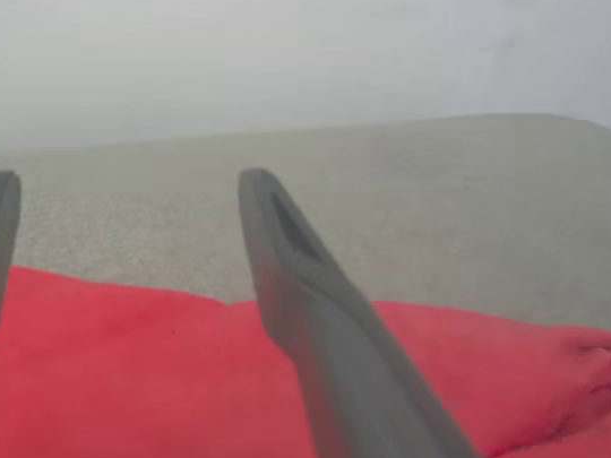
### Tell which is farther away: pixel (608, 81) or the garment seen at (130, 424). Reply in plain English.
Pixel (608, 81), I'd say.

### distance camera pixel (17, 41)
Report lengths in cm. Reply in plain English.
Roughly 46.4 cm from the viewpoint.

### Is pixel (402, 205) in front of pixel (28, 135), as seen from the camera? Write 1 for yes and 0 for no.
1

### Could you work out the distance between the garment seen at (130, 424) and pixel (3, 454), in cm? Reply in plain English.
About 5.3 cm apart.

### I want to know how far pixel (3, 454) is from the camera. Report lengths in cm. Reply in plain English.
21.5 cm.

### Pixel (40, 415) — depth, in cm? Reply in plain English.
It's roughly 23.3 cm from the lens.

